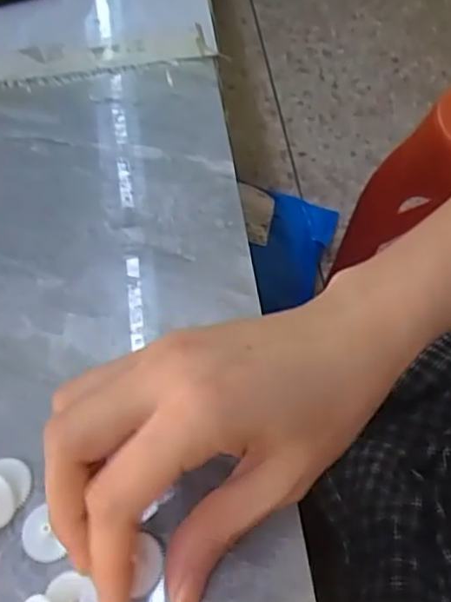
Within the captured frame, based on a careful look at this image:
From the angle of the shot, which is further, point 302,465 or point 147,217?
point 147,217

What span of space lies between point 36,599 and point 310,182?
117.5 centimetres

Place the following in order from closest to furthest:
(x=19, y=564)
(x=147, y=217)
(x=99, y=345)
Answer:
(x=19, y=564) → (x=99, y=345) → (x=147, y=217)

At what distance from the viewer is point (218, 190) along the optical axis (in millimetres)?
319

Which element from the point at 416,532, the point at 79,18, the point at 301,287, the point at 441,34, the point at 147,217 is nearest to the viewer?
the point at 147,217

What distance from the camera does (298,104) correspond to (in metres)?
1.441

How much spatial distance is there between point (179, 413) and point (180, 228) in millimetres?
132

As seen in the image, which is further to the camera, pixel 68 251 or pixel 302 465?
pixel 68 251

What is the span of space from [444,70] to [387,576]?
1.394 m

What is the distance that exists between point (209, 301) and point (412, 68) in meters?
1.400

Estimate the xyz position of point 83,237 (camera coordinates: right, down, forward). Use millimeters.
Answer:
(-70, -31, 308)

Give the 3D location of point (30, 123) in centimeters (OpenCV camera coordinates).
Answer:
(-10.9, -9.9, 34.6)

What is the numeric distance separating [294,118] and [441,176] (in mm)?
750

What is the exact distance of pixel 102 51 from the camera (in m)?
0.373

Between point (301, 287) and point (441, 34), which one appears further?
point (441, 34)

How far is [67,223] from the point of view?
0.314 m

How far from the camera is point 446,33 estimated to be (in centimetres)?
156.6

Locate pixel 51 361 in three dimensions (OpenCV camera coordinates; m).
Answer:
(-0.077, 0.027, 0.274)

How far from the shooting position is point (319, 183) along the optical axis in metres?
1.303

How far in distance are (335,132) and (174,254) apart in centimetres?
117.1

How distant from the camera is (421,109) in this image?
1.414 m

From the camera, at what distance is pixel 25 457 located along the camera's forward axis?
0.253 meters

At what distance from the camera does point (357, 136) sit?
53.48 inches
